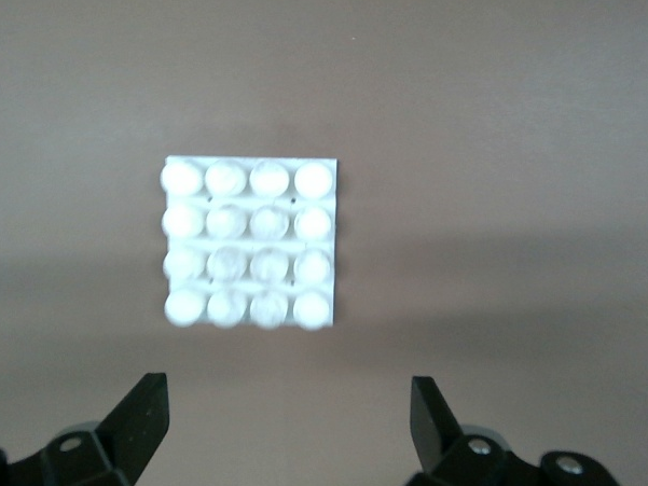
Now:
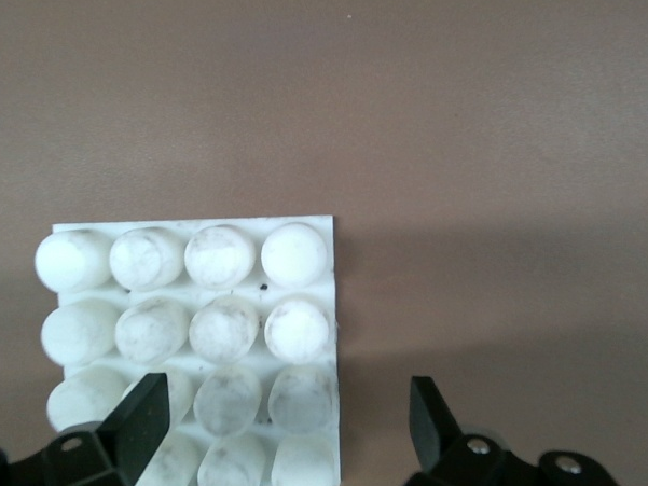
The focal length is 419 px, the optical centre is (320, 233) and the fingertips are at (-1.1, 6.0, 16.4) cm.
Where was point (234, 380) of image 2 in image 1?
[274, 252]
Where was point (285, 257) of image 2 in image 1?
[308, 181]
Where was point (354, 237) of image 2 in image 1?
[349, 173]
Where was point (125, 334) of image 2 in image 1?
[212, 222]
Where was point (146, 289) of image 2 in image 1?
[225, 196]
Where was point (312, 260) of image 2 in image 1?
[323, 183]
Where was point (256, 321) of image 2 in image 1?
[288, 219]
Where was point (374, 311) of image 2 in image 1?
[359, 219]
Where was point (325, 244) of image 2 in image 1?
[331, 176]
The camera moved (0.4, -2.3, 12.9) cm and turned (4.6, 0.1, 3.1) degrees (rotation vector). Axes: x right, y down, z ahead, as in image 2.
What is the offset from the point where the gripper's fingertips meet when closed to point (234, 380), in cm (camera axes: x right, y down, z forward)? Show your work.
Same point in image 1: (274, 252)
Lens distortion: small
Corrected for the turn = (274, 252) rotated by (-4.6, -0.1, -3.1) degrees = (275, 288)
Disparity in y = 288 - 380 = -92 px
Pixels from centre = 288 - 233 = 55 px
Depth = (focal length * move down - pixels from centre * move ahead) / disparity = (419 * (-2.3) - 55 * 12.9) / (-92) = (-963.7 - 709.5) / (-92) = -1673.2 / (-92) = 18.2 cm
Right of the camera = (x - centre x) * depth / focal length = (234 - 320) * 18.2 / 419 = -3.7 cm
Down from the camera = (y - centre y) * depth / focal length = (380 - 233) * 18.2 / 419 = 6.4 cm
Offset = (right, down, depth) - fingertips = (-3.7, 6.4, 18.2) - (-1.1, 6.0, 16.4) = (-2.6, 0.4, 1.8) cm
If I closed now, would that point be between the fingertips? no
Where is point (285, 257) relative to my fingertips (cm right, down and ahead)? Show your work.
Same point in image 1: (308, 181)
Lens distortion: small
Corrected for the turn = (308, 181) rotated by (-4.6, -0.1, -3.1) degrees = (305, 216)
Disparity in y = 216 - 257 = -41 px
Pixels from centre = 216 - 233 = -17 px
Depth = (focal length * move down - pixels from centre * move ahead) / disparity = (419 * (-2.3) - (-17) * 12.9) / (-41) = (-963.7 - (-219.3)) / (-41) = -744.4 / (-41) = 18.2 cm
Right of the camera = (x - centre x) * depth / focal length = (285 - 320) * 18.2 / 419 = -1.5 cm
Down from the camera = (y - centre y) * depth / focal length = (257 - 233) * 18.2 / 419 = 1.0 cm
Offset = (right, down, depth) - fingertips = (-1.5, 1.0, 18.2) - (-1.1, 6.0, 16.4) = (-0.4, -5.0, 1.8) cm
If I closed now, would that point be between the fingertips? no
